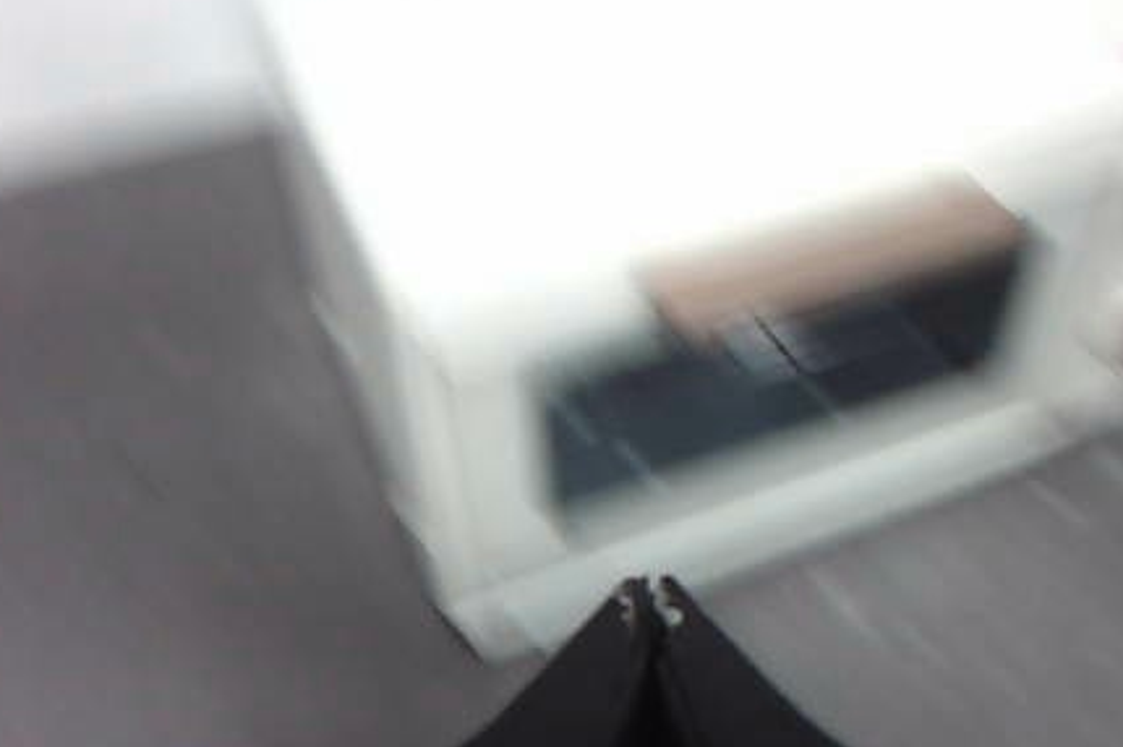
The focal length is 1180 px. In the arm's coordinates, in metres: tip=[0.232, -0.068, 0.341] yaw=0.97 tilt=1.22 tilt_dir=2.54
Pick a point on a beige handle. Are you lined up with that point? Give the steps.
Beige handle: at (904, 238)
Where the gripper would land if it went straight down: below the image
Error right in the image ≈ 0.087 m
Error up in the image ≈ 0.268 m
Image right, in the arm's axes = (cos(yaw), sin(yaw)) = (cos(0.97), sin(0.97)) = (0.565, 0.825)
Image up, in the arm's axes = (-sin(yaw), cos(yaw)) = (-0.825, 0.565)
Move = error right · image right + error up · image up = 0.087 · (0.565, 0.825) + 0.268 · (-0.825, 0.565) = (-0.172, 0.223) m
New position = tip + move = (0.232, -0.068) + (-0.172, 0.223) = (0.060, 0.155) m
Length of the move = √((-0.172)² + 0.223²) = 0.282 m
Lined up (within 0.02 m)? 0.282 ≥ 0.02, so no
